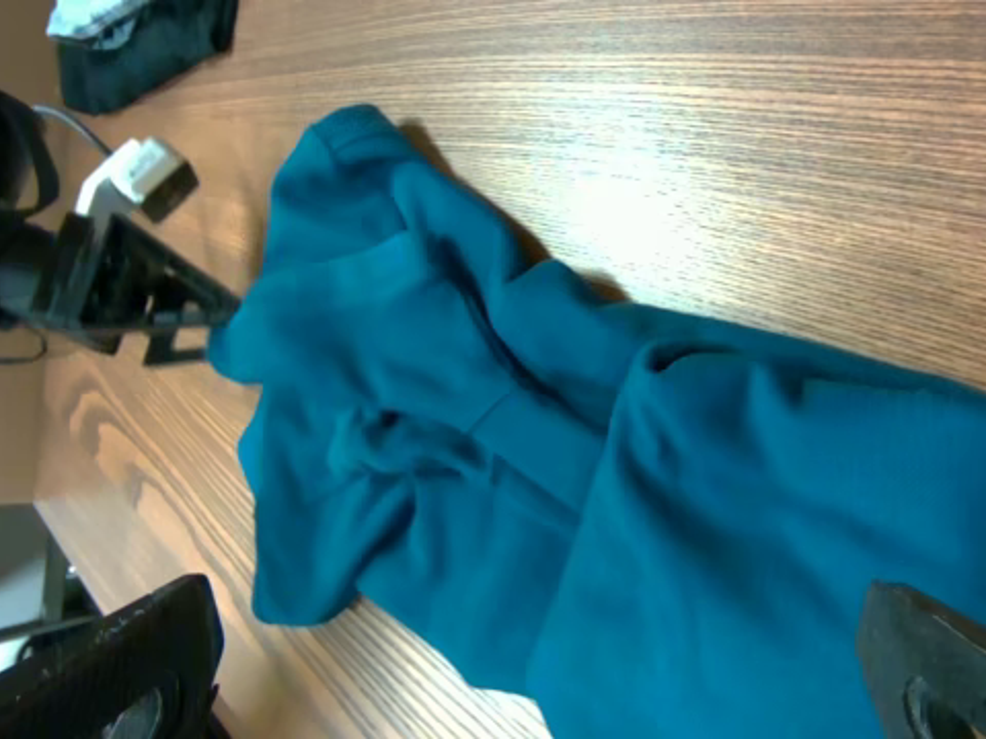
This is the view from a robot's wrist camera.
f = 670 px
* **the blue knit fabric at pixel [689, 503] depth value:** 22 centimetres
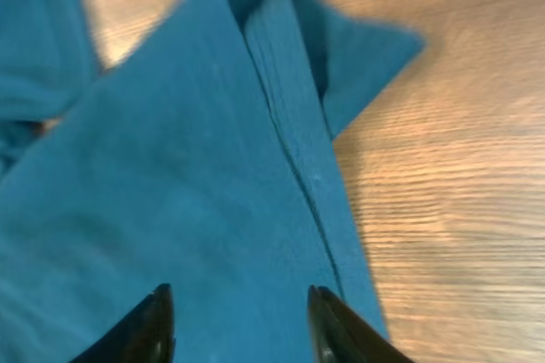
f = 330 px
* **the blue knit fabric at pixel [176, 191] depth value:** 20 centimetres
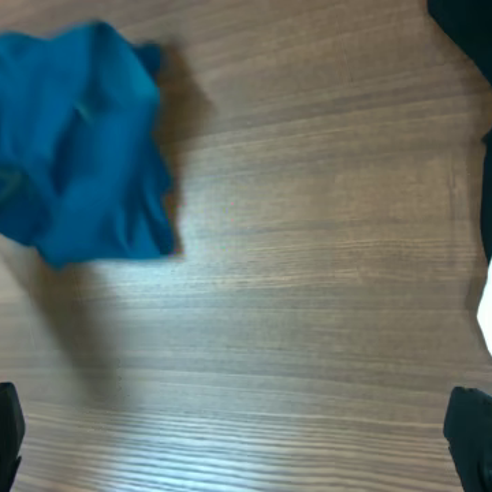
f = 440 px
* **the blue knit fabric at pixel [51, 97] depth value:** 41 centimetres
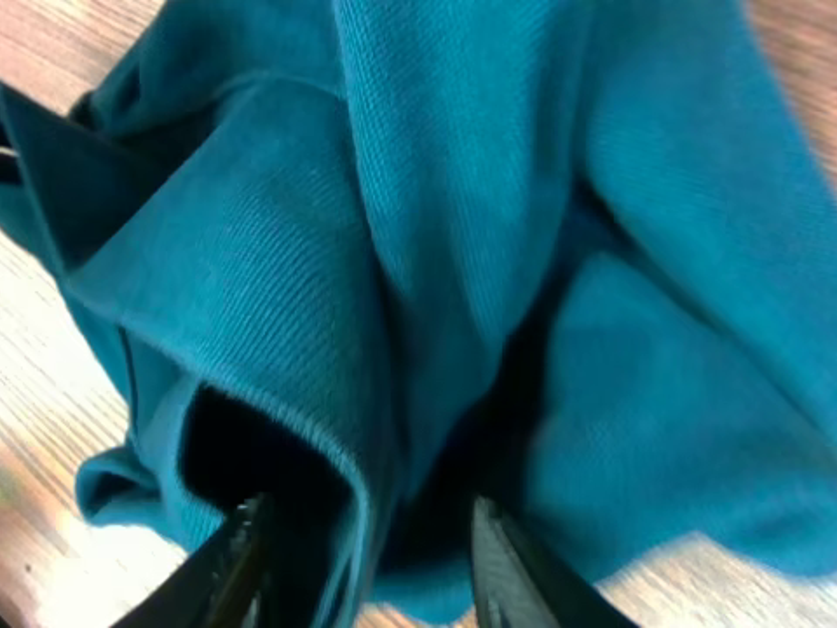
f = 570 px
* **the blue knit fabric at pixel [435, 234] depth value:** 10 centimetres
